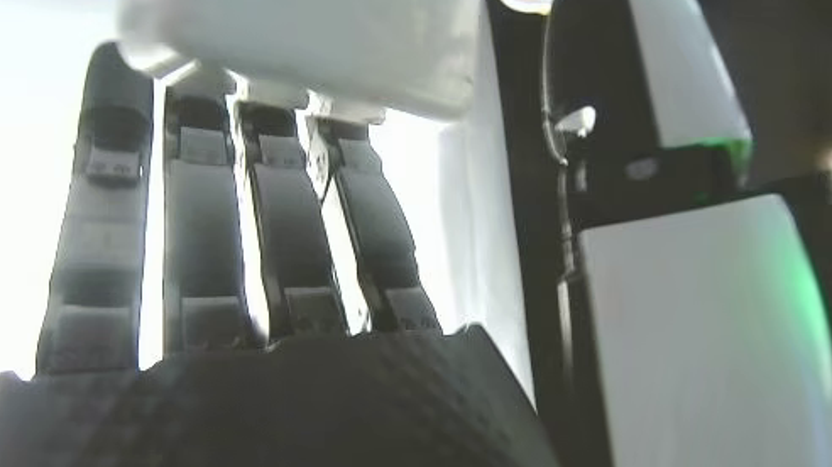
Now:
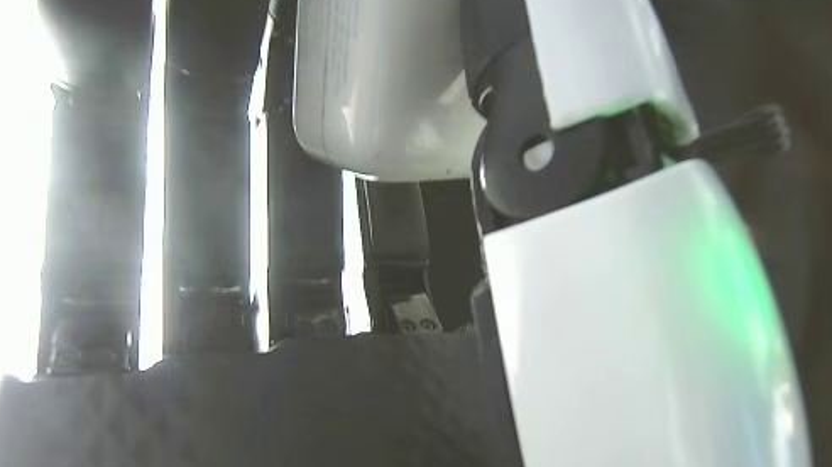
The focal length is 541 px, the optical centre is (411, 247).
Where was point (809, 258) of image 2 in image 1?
out of view
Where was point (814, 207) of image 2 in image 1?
out of view
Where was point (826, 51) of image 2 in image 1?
out of view
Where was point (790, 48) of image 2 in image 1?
out of view
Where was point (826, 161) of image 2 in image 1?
out of view
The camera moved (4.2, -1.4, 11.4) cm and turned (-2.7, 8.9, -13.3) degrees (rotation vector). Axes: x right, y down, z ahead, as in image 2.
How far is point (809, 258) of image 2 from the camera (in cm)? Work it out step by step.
In image 1: out of view, so can't triangulate
Depth ≈ 56.1 cm
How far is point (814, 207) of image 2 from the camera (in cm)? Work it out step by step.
In image 1: out of view, so can't triangulate
Depth ≈ 55.4 cm
